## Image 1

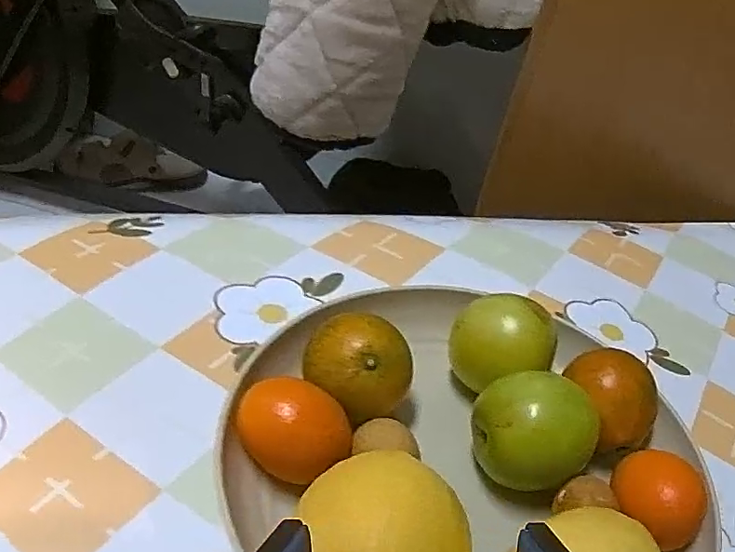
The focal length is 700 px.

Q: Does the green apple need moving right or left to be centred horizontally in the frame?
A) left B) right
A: A)
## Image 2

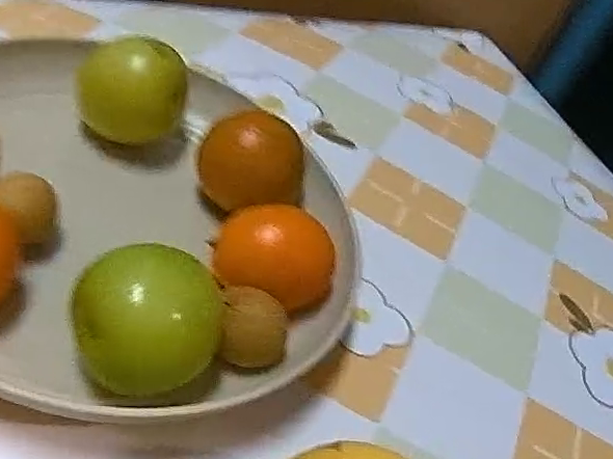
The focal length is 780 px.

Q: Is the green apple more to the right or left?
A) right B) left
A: B)
